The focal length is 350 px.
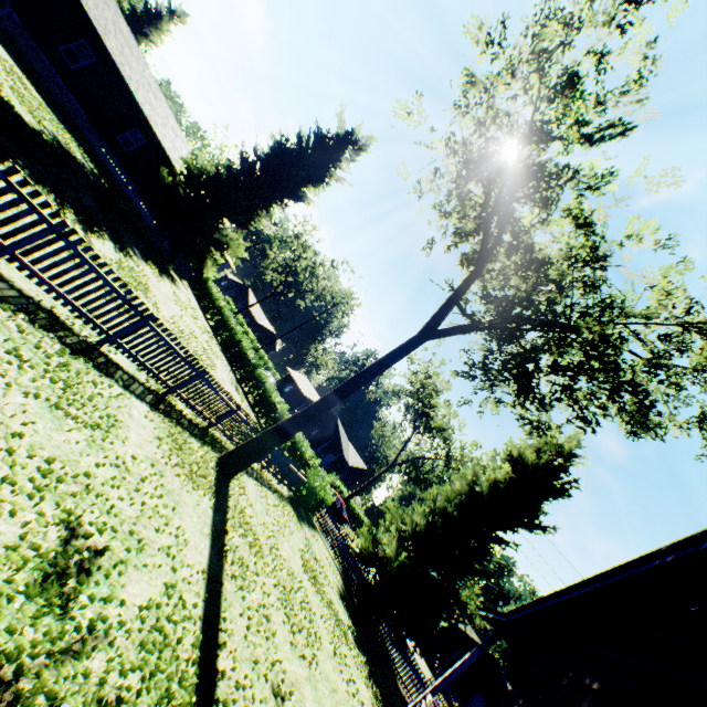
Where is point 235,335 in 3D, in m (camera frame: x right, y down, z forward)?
(-10.19, -1.58, 30.61)

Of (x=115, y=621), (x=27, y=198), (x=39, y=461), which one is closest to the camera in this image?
(x=115, y=621)

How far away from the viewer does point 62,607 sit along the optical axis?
3650mm

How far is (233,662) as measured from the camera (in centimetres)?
590

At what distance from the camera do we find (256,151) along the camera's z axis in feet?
94.1

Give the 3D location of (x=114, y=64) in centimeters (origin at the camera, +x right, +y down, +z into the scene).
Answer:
(-1546, -1867, 2284)

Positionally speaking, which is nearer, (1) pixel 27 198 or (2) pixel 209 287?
(1) pixel 27 198

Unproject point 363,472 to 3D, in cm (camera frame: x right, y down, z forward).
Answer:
(176, 1988, 5919)

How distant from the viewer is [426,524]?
2017 centimetres

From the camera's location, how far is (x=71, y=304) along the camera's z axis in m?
7.16

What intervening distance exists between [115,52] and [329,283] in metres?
39.4

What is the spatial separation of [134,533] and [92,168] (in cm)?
2428

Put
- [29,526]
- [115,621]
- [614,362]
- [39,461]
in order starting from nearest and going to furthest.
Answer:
[29,526] < [115,621] < [39,461] < [614,362]

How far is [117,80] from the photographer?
23.4 metres

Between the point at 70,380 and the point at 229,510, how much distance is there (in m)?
5.27

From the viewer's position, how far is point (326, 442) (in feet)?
183

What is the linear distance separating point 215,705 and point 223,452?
814 centimetres

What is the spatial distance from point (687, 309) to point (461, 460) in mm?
32962

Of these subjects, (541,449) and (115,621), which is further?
(541,449)

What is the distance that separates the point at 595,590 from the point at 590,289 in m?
11.4

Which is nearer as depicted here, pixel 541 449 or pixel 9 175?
pixel 9 175

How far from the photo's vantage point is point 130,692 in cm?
386

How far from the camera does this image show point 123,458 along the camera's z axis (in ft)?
20.7
